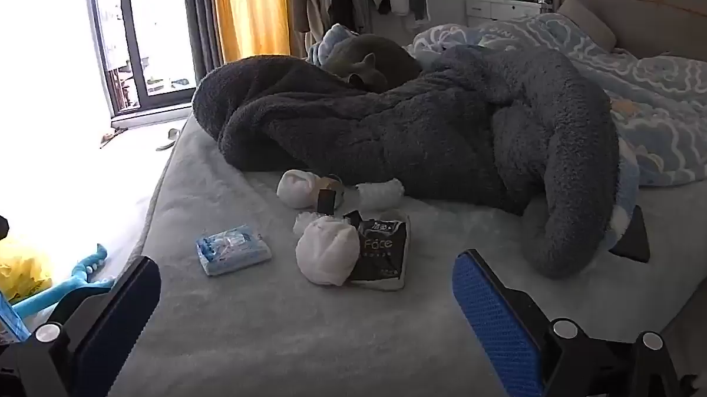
Operator: In terms of the image's left and right, which way does the cat go to reach the blue tissue pack?
Robot: left
Operator: If the brown tape roll stays put, does the cat need a nudge closer to the camera or farther from the camera to meet it?
Robot: closer
Operator: camera-relative depth of the cat versus the blue tissue pack: farther or closer?
Robot: farther
Operator: The cat is where the smaller white wad at <297, 188> needs to go. Does it have to move closer to the camera or farther from the camera?
Robot: farther
Operator: If the smaller white wad at <297, 188> marks the destination, how far should the big crumpled white wad at <328, 254> travel left/right, up/down and forward/back as the camera sees it? [millimeters]
Robot: 33 millimetres left, 49 millimetres up and 145 millimetres forward
Operator: can you tell me if the smaller white wad at <297, 188> is down or up from the cat in the picture?
Robot: down
